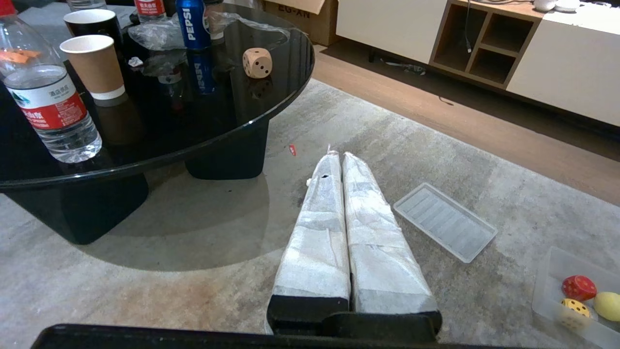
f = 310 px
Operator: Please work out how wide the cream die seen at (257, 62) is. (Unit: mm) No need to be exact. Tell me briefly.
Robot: 62 millimetres or so.
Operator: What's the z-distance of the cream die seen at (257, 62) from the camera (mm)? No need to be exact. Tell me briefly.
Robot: Approximately 631 millimetres.
